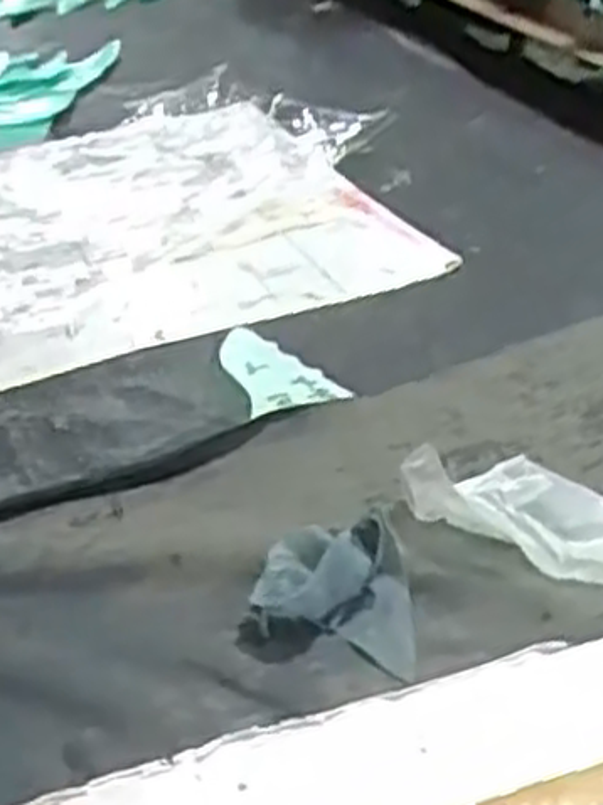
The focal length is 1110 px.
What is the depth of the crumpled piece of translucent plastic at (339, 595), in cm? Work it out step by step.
Edge pixels: (242, 623), (414, 623)
True size ≈ 6.8 cm
Size in pixels = 414 − 242 = 172 px
Distance = focal length × true size ÷ size in pixels = 1110 × 6.8 ÷ 172 = 43.9 cm
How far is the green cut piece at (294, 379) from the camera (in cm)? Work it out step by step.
Edge pixels: (235, 328), (349, 398)
True size ≈ 7.0 cm
Size in pixels = √((349 − 235)² + (398 − 328)²) = 134 px
Distance = focal length × true size ÷ size in pixels = 1110 × 7.0 ÷ 134 = 58.0 cm
